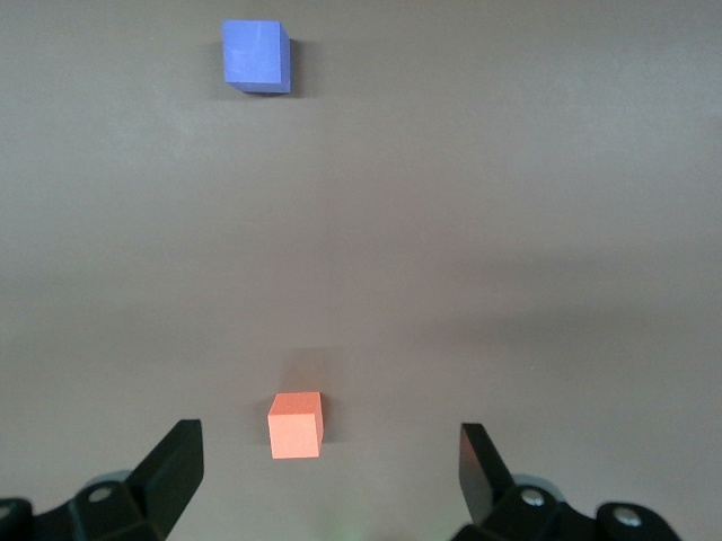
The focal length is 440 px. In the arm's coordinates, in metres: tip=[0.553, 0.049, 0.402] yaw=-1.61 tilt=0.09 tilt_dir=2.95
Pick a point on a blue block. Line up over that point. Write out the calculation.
Blue block: at (256, 45)
Spot straight below the gripper: (356, 254)
Error right in the image ≈ -0.099 m
Error up in the image ≈ 0.233 m
Image right, in the arm's axes = (cos(yaw), sin(yaw)) = (cos(-1.61), sin(-1.61)) = (-0.039, -0.999)
Image up, in the arm's axes = (-sin(yaw), cos(yaw)) = (0.999, -0.039)
Move = error right · image right + error up · image up = -0.099 · (-0.039, -0.999) + 0.233 · (0.999, -0.039) = (0.237, 0.090) m
Target = tip + move = (0.553, 0.049) + (0.237, 0.090) = (0.790, 0.139) m
Length of the move = √(0.237² + 0.090²) = 0.254 m
Already lined up (within 0.02 m)? 0.254 ≥ 0.02, so no
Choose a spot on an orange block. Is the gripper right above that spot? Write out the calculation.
Orange block: at (295, 416)
Spot straight below the gripper: (356, 254)
Error right in the image ≈ -0.079 m
Error up in the image ≈ -0.198 m
Image right, in the arm's axes = (cos(yaw), sin(yaw)) = (cos(-1.61), sin(-1.61)) = (-0.039, -0.999)
Image up, in the arm's axes = (-sin(yaw), cos(yaw)) = (0.999, -0.039)
Move = error right · image right + error up · image up = -0.079 · (-0.039, -0.999) + (-0.198) · (0.999, -0.039) = (-0.195, 0.087) m
Target = tip + move = (0.553, 0.049) + (-0.195, 0.087) = (0.358, 0.136) m
Length of the move = √((-0.195)² + 0.087²) = 0.214 m
Lined up (within 0.02 m)? 0.214 ≥ 0.02, so no
